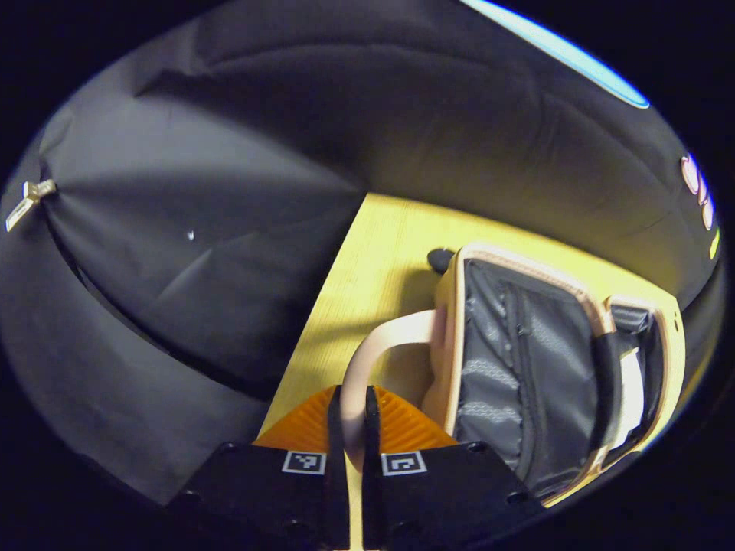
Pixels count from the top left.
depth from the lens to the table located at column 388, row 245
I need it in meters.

About 0.308 m

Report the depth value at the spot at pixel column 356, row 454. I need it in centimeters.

About 9.3 cm

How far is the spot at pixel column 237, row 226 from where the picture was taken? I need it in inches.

About 13.7 in

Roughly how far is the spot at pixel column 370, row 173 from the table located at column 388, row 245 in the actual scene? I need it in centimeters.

About 10.8 cm

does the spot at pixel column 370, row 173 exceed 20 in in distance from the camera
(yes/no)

No

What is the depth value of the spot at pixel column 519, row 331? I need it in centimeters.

About 20.7 cm

